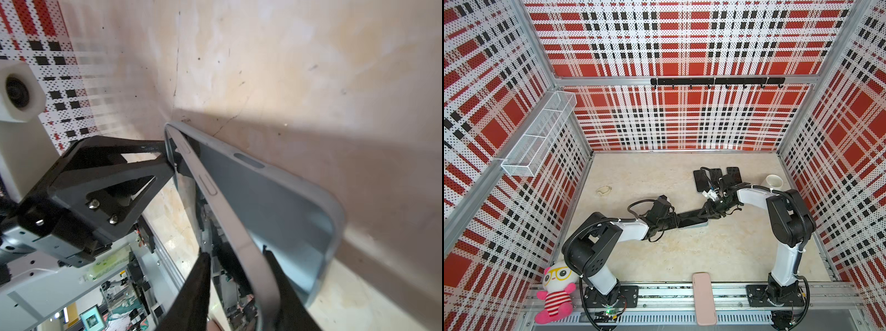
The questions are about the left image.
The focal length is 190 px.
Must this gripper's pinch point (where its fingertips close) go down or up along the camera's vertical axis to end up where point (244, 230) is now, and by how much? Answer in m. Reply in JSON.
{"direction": "up", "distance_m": 0.025}

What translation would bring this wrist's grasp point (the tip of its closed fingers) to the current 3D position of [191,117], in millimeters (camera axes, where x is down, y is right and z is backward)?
(-84, -29, -50)

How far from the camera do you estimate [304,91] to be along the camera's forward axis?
0.071 m

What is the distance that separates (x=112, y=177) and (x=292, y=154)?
132 mm

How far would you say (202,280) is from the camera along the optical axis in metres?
0.077

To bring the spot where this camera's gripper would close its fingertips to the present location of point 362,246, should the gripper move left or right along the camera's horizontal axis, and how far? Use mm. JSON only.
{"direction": "right", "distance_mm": 53}

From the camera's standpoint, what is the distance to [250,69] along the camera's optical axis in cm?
8.8

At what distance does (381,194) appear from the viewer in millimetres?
62

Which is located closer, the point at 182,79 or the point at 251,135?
the point at 251,135

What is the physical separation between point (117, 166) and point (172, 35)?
100 millimetres

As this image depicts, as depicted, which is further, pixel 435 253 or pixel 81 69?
pixel 81 69

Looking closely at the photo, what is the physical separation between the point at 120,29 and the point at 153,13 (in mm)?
87

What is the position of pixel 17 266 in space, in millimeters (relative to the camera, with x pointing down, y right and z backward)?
(160, -341, -346)

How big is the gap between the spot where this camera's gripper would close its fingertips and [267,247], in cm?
2.9

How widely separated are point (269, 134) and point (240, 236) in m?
0.049

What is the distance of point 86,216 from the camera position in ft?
0.501

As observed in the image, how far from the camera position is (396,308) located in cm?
7.2

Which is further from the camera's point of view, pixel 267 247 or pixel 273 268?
pixel 267 247

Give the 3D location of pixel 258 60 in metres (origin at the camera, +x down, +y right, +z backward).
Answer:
(-0.045, 0.017, -0.083)

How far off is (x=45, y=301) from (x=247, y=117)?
1194 mm

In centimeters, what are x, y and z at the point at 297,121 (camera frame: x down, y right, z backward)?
(-1.8, 3.3, -7.7)

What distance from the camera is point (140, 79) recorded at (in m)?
0.202

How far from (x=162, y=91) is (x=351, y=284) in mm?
185

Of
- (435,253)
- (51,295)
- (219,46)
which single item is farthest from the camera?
(51,295)

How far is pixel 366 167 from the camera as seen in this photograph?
6.3 centimetres

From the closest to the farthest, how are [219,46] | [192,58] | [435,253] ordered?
1. [435,253]
2. [219,46]
3. [192,58]

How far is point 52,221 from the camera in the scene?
0.148m
